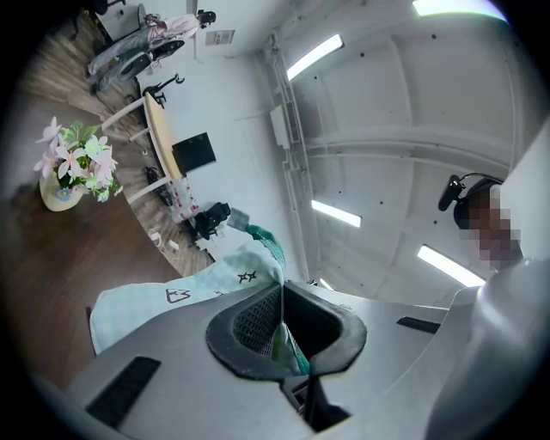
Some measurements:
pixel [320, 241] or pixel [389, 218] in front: Pixel [389, 218]
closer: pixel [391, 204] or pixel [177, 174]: Pixel [177, 174]
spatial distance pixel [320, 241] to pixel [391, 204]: 10.5 ft
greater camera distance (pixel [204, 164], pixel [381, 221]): Pixel [381, 221]
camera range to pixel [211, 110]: 7.2 ft
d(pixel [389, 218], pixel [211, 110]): 14.4 ft
